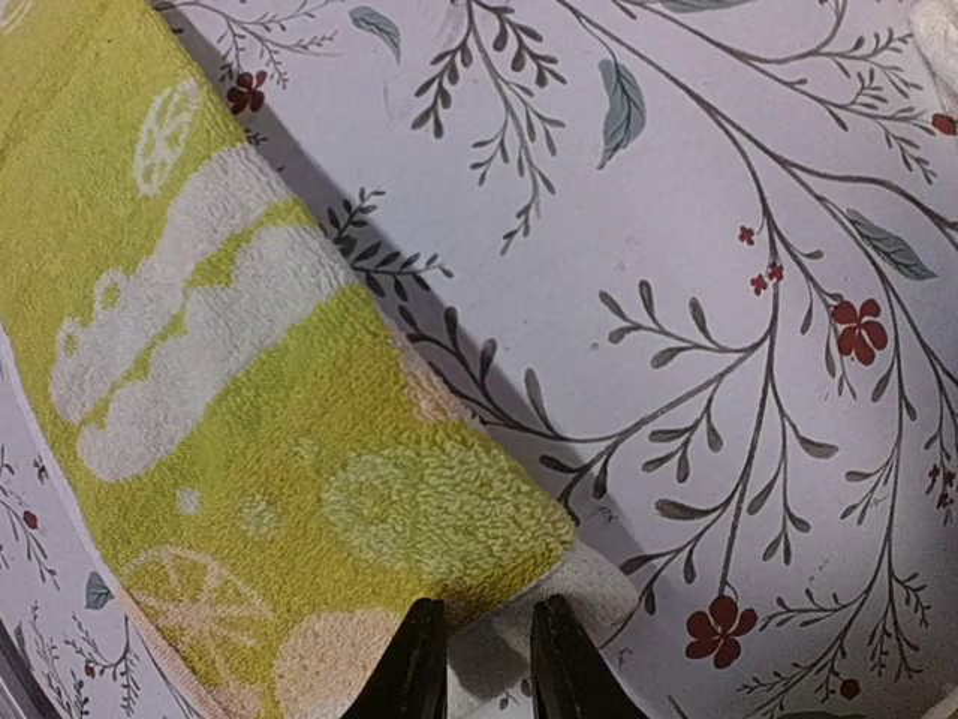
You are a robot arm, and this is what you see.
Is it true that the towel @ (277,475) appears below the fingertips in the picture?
no
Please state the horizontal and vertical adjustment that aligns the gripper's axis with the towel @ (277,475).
left 4.5 cm, up 2.0 cm
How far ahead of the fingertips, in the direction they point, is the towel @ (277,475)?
2.0 cm
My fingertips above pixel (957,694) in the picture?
yes
